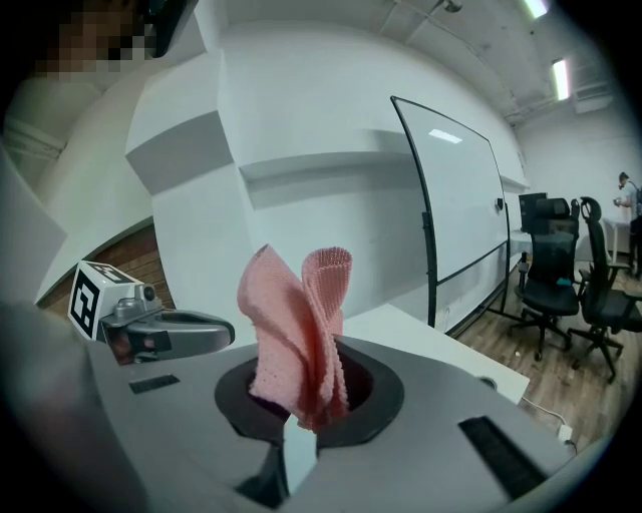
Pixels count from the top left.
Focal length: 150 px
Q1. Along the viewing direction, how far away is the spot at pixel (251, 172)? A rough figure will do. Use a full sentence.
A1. In camera coordinates, the spot at pixel (251, 172) has a depth of 57 cm.

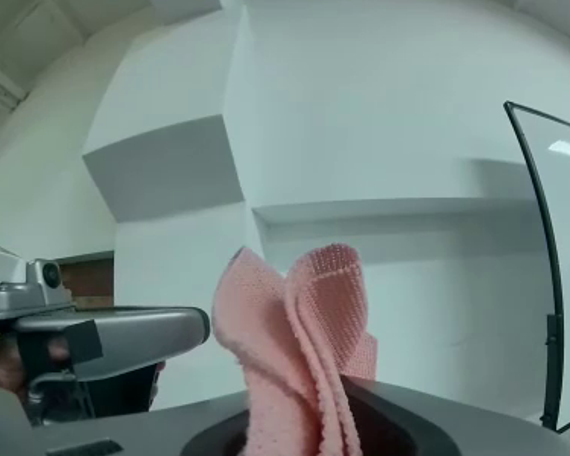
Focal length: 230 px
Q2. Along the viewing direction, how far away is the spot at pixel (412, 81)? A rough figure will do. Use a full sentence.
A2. In camera coordinates, the spot at pixel (412, 81) has a depth of 63 cm.

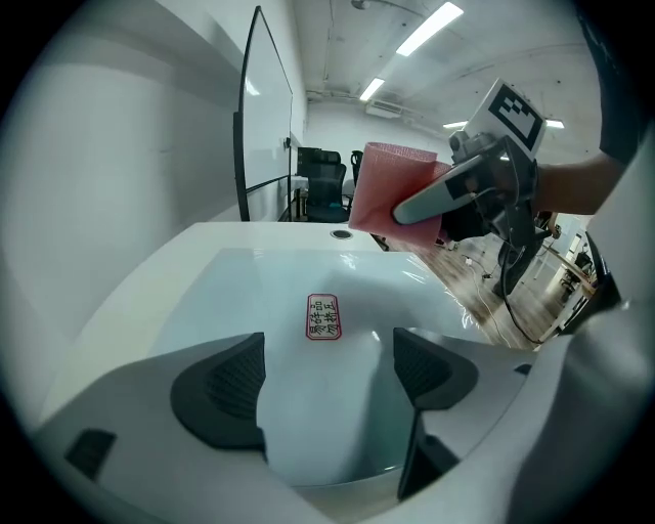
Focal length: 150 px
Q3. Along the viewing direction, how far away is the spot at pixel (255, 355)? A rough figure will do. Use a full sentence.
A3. In camera coordinates, the spot at pixel (255, 355) has a depth of 7 cm.

